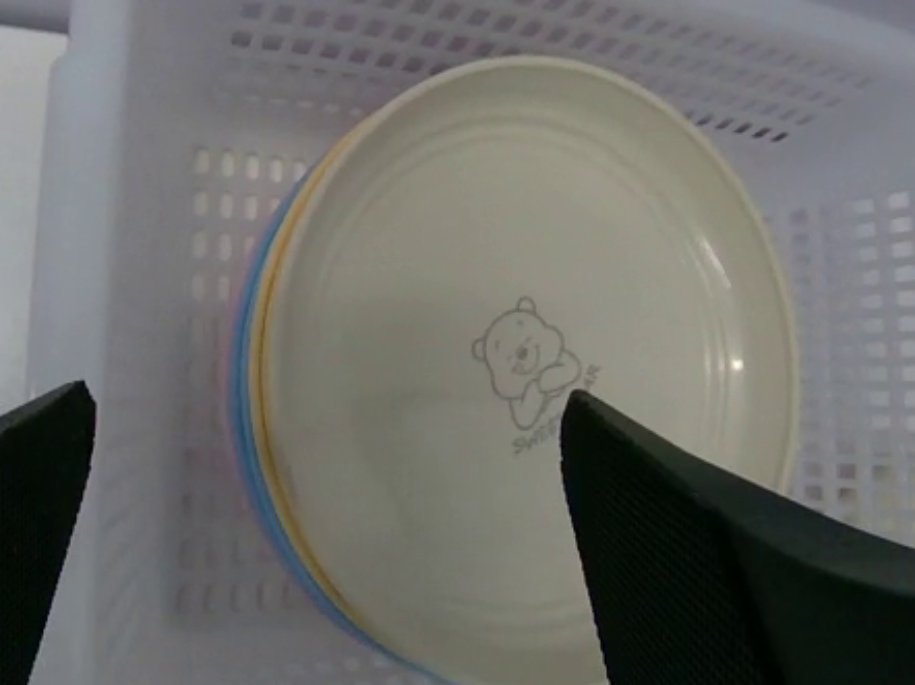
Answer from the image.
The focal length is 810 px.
From the viewpoint of this photo, the bin at column 112, row 112 is 19.9 cm away.
The left/right displacement of the bin at column 112, row 112 relative to the tool tip is 5.5 cm to the left.
